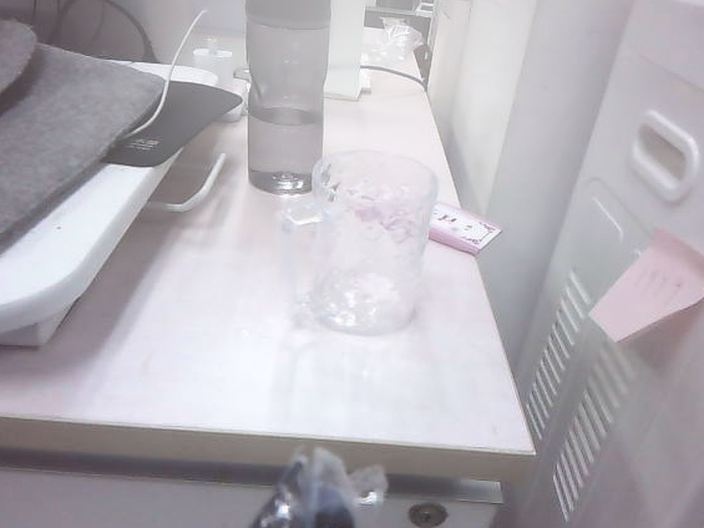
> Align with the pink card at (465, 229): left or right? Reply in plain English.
For the pink card at (465, 229), it's right.
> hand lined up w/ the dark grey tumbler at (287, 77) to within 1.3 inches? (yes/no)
no
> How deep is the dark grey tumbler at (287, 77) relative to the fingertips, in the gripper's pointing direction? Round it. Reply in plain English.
17 inches from the fingertips.
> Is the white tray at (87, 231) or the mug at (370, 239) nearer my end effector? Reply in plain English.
Closest is the mug.
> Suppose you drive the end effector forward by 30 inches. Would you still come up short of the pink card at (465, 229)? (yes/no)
no
